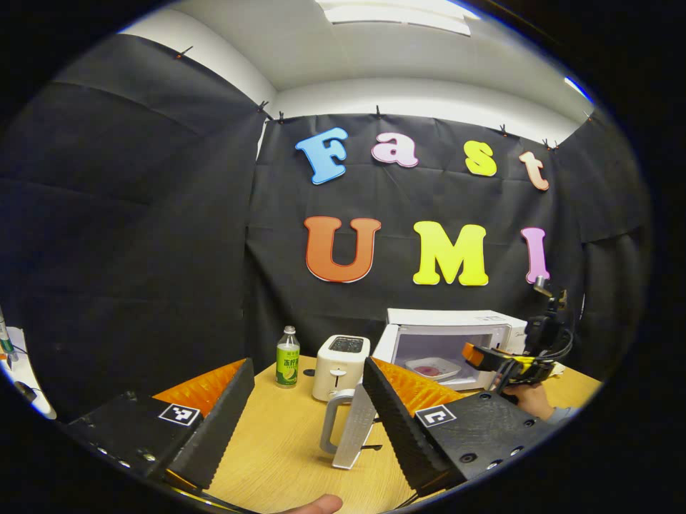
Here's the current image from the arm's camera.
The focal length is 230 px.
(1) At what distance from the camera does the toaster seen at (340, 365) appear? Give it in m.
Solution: Looks like 0.461 m.
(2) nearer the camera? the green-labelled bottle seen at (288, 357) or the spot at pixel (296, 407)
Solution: The spot at pixel (296, 407) sits closer.
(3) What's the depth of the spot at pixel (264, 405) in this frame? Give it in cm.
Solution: Somewhere near 41.4 cm.
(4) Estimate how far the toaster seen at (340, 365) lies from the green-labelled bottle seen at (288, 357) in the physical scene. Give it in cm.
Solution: Approximately 14.8 cm.
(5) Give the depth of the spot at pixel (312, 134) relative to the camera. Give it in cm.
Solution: Close to 102.6 cm.
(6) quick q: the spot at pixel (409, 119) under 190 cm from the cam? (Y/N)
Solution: Y
